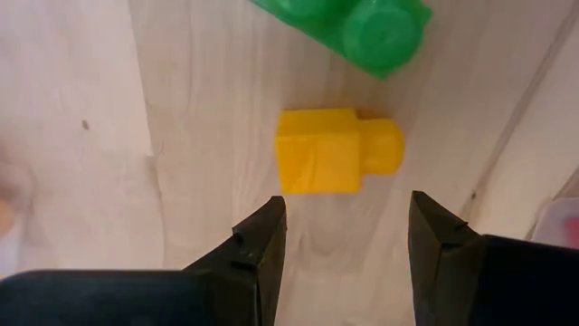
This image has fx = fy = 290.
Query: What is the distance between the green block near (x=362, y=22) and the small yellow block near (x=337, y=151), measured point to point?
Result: 51 millimetres
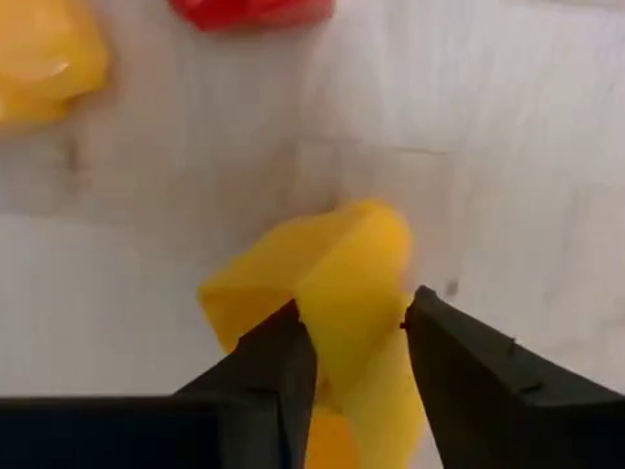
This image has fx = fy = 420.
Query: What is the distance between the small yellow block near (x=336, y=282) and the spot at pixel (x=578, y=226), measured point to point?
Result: 101 millimetres
